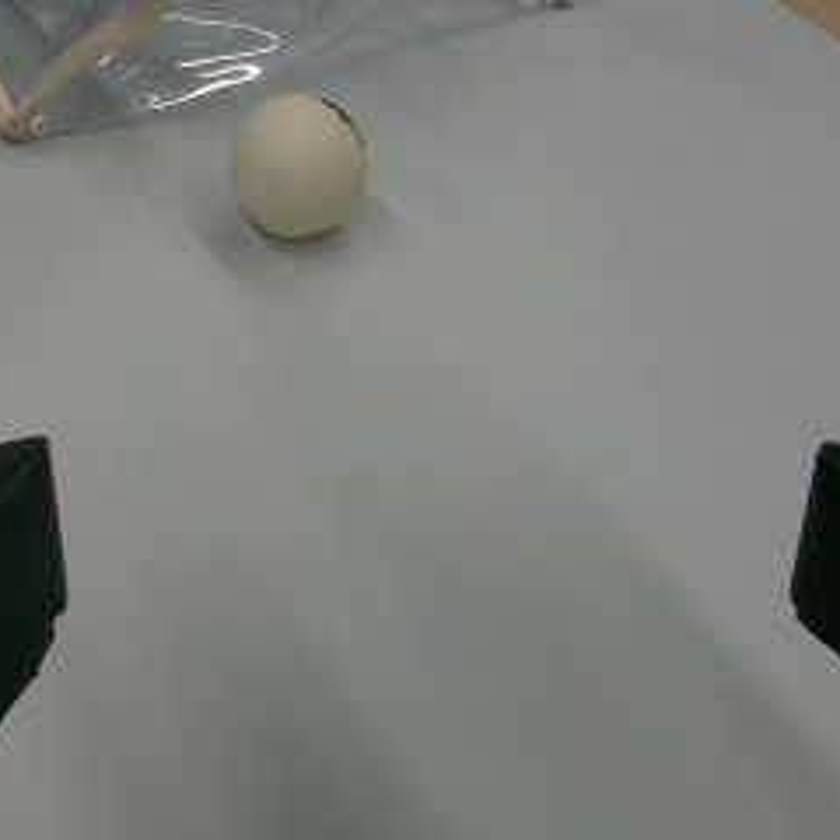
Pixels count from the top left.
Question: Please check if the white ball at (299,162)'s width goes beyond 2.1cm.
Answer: Yes.

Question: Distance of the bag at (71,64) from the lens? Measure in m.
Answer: About 0.230m.

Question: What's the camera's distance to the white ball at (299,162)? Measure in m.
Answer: About 0.203m.

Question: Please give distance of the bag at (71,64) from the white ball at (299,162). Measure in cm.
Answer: About 8.6cm.

